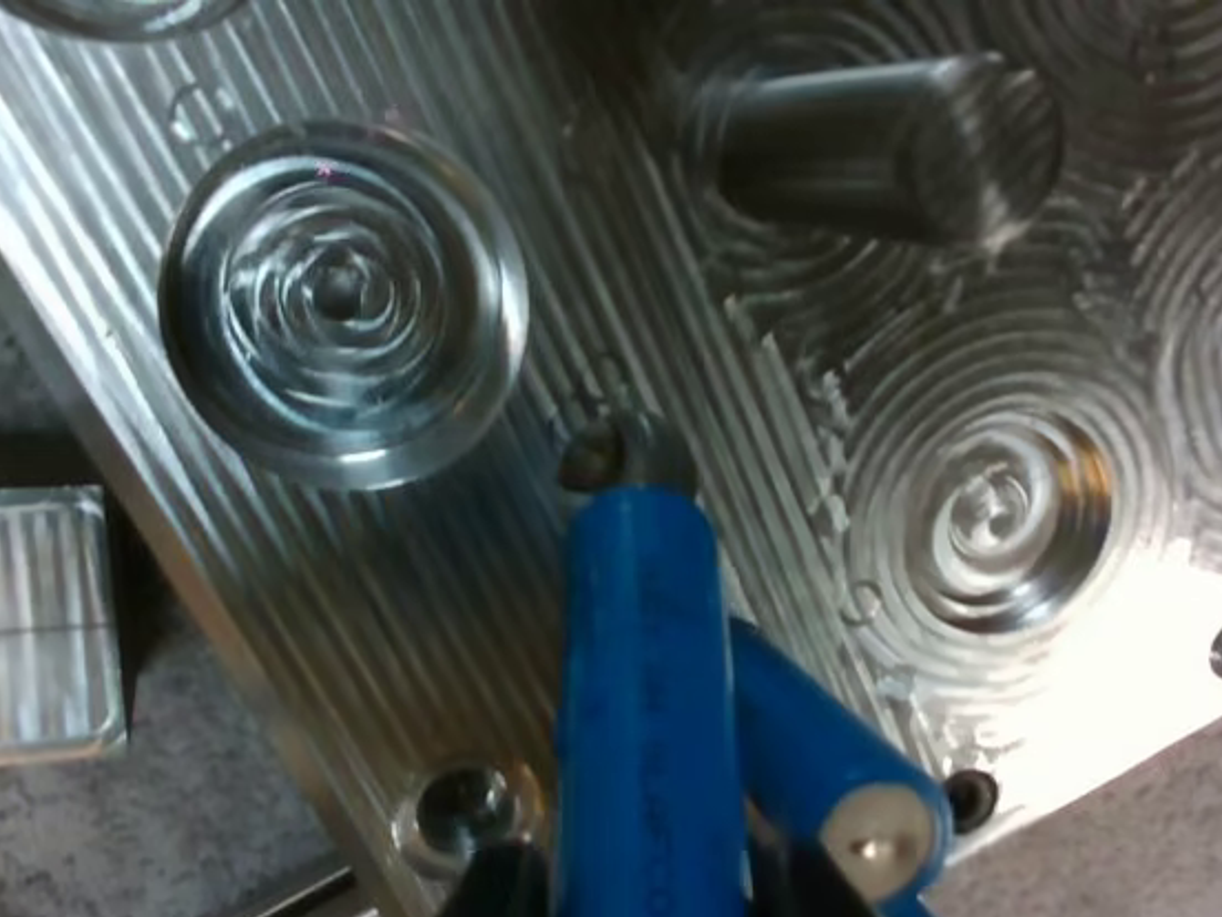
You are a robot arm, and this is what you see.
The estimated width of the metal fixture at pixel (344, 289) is 41 mm.
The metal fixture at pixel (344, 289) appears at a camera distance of 158 mm.
